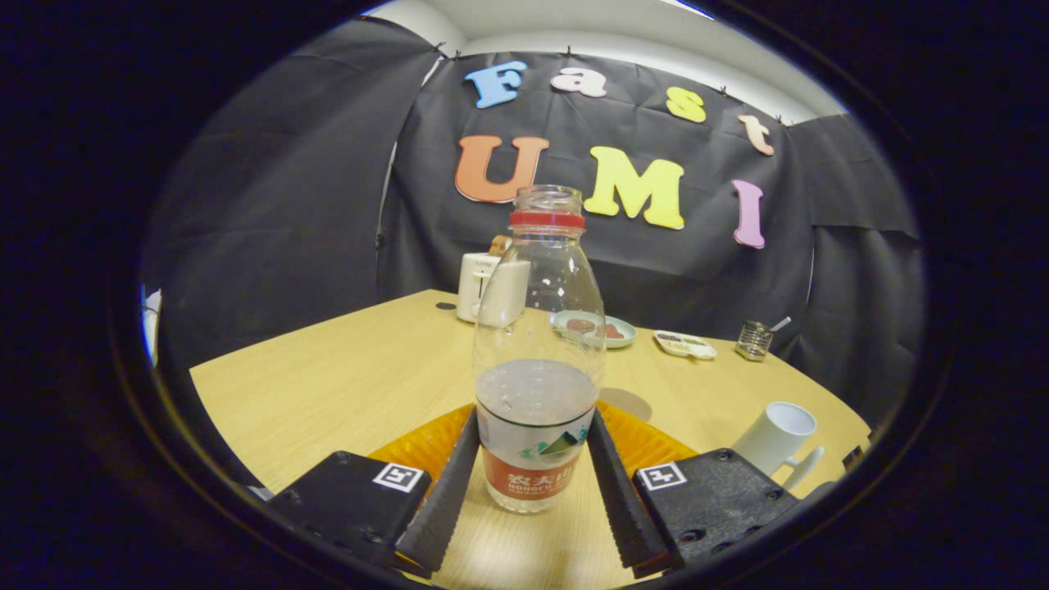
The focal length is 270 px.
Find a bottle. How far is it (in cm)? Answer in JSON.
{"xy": [541, 312], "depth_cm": 9.8}
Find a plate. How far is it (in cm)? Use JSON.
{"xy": [624, 342], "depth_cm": 53.1}
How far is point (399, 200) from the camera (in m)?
0.806
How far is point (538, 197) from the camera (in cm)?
9.8
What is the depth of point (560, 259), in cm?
10.1
